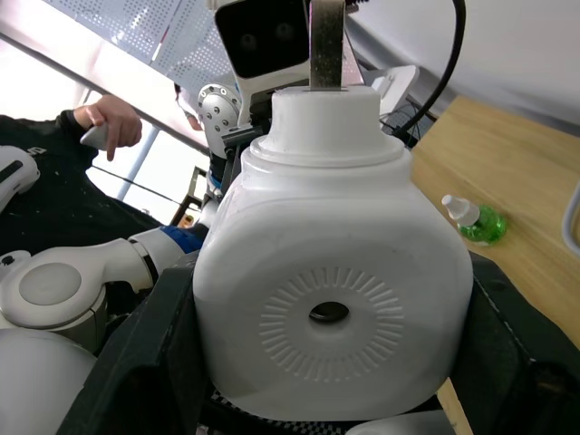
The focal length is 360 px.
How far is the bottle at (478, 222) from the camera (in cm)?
39.3
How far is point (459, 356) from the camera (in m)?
0.080
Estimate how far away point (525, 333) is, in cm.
6.0
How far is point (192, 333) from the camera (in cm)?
7.2
